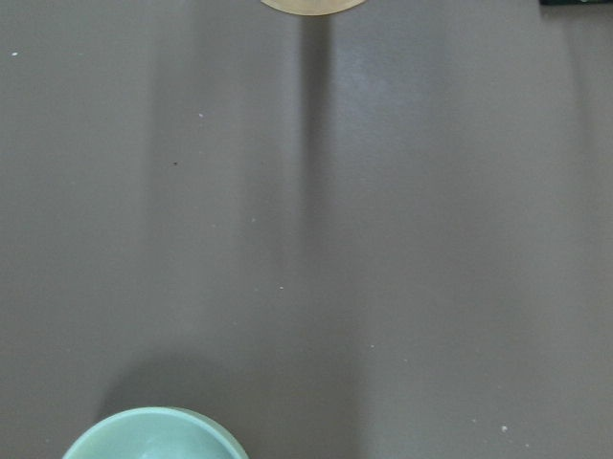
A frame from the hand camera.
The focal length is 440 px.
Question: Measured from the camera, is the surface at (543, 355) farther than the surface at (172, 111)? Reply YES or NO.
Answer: NO

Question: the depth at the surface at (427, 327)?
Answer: 0.310 metres

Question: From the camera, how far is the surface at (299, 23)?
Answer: 0.356 metres

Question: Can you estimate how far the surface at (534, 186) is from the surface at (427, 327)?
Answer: 0.126 metres

